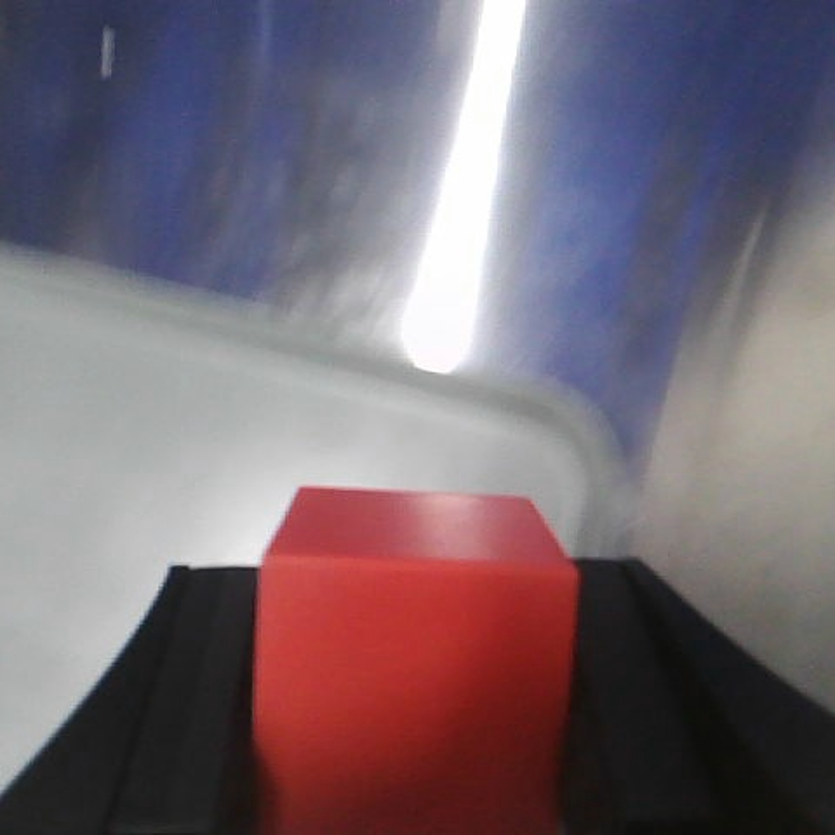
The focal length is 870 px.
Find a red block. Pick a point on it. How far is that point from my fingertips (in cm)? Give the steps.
Where the fingertips would meet: at (406, 608), depth ≈ 12.0 cm
Red block: at (416, 613), depth ≈ 8.7 cm
Ahead = object depth − fingertip depth = 8.7 − 12.0 = -3.3 cm
Right of the fingertips ≈ 0.1 cm
Down from the fingertips ≈ -0.8 cm
Straight-line distance = √(ahead² + right² + down²) = √((-3.3)² + 0.1² + (-0.8)²) = 3.4 cm
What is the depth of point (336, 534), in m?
0.096
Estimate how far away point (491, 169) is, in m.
0.315
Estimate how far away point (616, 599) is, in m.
0.103
